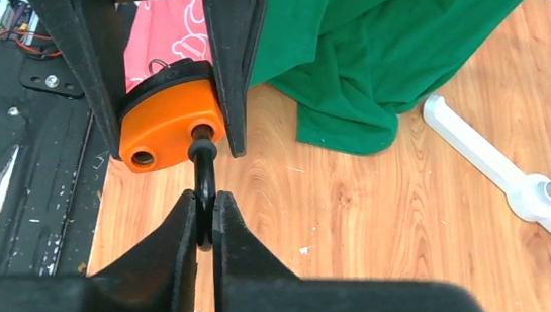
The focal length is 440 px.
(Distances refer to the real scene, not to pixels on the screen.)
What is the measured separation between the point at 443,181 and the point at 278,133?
0.745 ft

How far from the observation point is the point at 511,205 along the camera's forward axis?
60.7cm

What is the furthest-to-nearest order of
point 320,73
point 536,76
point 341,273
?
1. point 536,76
2. point 320,73
3. point 341,273

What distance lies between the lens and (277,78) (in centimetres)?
53.8

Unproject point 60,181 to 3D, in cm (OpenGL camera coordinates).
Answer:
(-22.1, -2.7, -42.5)

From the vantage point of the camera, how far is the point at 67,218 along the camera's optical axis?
0.419 meters

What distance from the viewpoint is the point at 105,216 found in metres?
0.430

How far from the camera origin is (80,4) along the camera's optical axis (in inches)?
5.91

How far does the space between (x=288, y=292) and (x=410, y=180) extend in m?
0.563

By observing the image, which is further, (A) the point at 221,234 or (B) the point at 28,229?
(B) the point at 28,229

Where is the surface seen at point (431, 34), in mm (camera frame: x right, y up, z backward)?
(189, 149, -553)

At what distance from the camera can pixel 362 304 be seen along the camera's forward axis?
0.034 m

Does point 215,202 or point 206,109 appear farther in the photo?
point 206,109

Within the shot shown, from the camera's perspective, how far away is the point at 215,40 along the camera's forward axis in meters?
0.158

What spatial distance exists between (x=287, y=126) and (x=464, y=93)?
285 mm

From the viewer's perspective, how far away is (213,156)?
155mm

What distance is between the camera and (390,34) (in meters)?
0.566

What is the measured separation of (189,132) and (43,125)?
346mm

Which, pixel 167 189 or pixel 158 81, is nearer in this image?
pixel 158 81

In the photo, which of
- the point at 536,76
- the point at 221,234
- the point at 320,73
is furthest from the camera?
the point at 536,76

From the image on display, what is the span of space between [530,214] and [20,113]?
24.62 inches

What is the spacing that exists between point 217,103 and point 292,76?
1.267 feet

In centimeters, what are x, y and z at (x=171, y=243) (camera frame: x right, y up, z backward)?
(-2.3, -1.9, -9.4)
